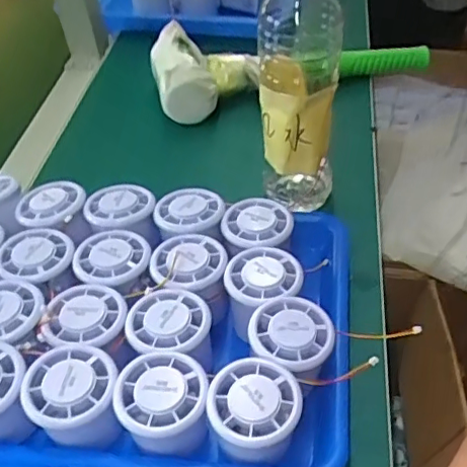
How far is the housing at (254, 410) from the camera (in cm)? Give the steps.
Edges: (254, 357), (254, 463)
Physical size ≈ 6.6 cm
Size in pixels = 463 - 357 = 106 px
Focal length ≈ 580 px
Depth = focal length · physical size / size in pixels = 580 · 6.6 / 106 = 36.1 cm
